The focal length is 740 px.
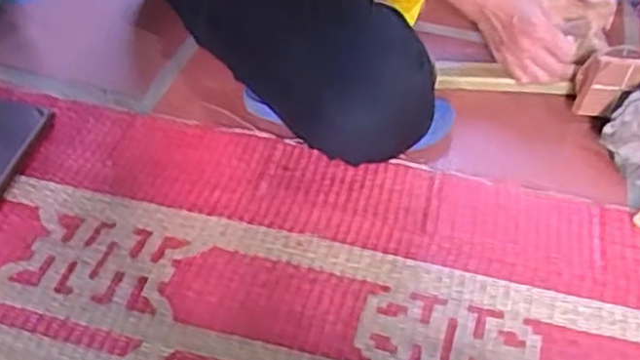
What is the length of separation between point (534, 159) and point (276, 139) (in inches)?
10.30

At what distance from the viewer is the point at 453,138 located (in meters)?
0.765

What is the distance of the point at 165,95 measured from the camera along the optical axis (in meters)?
0.806

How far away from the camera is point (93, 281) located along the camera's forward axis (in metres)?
0.629

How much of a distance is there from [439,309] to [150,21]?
49.8cm

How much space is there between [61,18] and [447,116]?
476 mm

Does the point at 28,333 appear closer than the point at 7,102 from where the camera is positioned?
Yes

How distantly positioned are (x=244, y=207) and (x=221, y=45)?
218 mm

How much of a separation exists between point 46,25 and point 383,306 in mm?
526

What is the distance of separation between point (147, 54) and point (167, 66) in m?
0.037

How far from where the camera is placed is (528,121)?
80.3 centimetres

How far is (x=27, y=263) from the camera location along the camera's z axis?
636 mm

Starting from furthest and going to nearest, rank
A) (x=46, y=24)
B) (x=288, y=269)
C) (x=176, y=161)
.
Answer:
(x=46, y=24) → (x=176, y=161) → (x=288, y=269)

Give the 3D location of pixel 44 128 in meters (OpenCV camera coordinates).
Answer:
(-0.277, -0.052, 0.731)

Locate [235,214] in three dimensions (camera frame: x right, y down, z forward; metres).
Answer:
(-0.079, 0.031, 0.687)

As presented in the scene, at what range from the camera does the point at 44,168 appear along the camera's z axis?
711mm

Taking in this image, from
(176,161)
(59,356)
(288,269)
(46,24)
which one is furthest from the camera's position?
(46,24)

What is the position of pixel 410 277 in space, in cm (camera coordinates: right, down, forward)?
(7.8, 8.3, 65.0)

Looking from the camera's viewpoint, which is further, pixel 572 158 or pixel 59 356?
pixel 572 158

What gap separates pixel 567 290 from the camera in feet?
2.120

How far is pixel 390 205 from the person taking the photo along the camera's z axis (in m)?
0.700

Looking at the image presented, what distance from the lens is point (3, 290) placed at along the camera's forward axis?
24.31 inches
